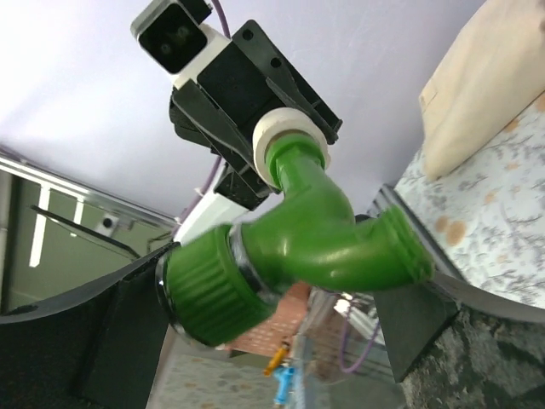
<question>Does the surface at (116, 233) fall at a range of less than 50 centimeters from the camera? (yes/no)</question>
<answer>No.</answer>
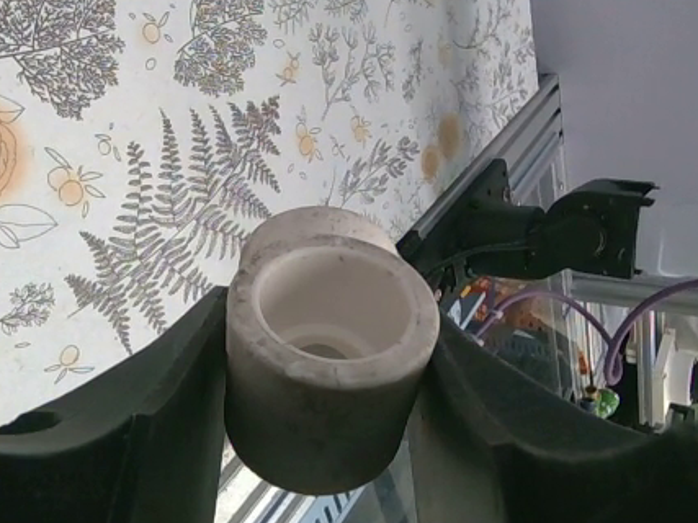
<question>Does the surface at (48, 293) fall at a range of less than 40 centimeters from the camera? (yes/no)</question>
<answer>Yes.</answer>
